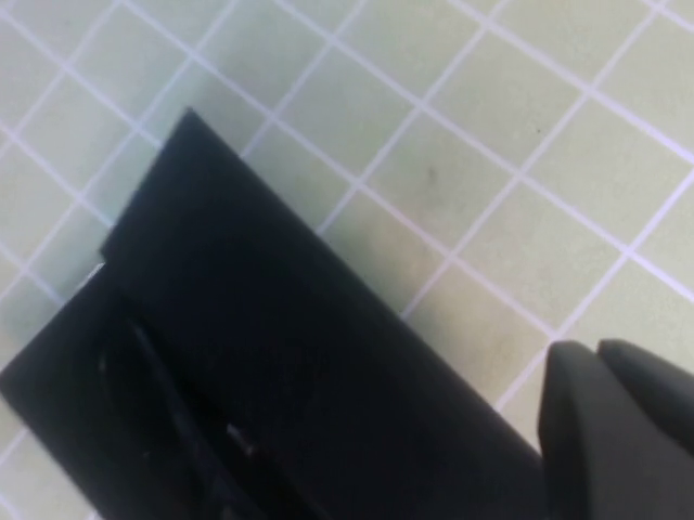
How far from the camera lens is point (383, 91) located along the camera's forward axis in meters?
0.289

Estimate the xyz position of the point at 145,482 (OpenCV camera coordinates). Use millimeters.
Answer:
(-72, 76, 240)

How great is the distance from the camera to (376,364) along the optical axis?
0.218 m

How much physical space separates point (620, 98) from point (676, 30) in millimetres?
32

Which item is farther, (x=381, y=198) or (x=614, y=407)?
(x=381, y=198)

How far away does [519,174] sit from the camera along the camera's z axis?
27.0 cm

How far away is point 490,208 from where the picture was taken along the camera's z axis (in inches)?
10.63

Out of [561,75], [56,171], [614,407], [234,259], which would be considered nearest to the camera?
[614,407]

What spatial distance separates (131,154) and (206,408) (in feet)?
0.453

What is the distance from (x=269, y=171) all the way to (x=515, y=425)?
0.493 feet

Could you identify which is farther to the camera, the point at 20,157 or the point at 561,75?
the point at 20,157

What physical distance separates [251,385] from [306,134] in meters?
0.121

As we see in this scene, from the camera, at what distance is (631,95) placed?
26.3 cm

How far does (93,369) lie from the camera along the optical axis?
0.250 m

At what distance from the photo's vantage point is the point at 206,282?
9.33 inches

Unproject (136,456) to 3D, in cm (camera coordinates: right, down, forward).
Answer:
(-7.6, 6.7, 24.3)

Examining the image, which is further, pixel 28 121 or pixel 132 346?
pixel 28 121

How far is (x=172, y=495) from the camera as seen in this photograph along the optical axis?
23.7 centimetres

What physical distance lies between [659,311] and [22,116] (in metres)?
0.304

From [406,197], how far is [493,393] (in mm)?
89

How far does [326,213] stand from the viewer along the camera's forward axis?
287 mm

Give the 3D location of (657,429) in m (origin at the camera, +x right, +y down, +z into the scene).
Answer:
(0.041, 0.020, 0.087)

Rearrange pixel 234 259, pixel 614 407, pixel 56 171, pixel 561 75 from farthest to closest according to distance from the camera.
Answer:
pixel 56 171
pixel 561 75
pixel 234 259
pixel 614 407
